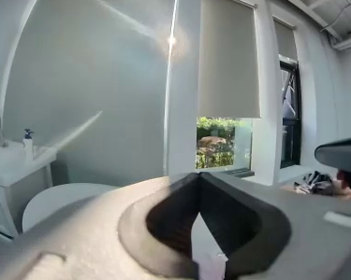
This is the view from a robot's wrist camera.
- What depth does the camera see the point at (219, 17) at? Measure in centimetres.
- I'd estimate 105.2 cm.
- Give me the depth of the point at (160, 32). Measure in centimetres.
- That's 100.2 cm.
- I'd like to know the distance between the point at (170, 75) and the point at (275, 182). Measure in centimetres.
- They're about 145.5 cm apart.
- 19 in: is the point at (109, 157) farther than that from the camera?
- Yep.
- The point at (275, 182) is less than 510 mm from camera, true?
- Nope.
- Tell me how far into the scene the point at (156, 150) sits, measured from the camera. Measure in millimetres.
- I'd estimate 1168 mm.
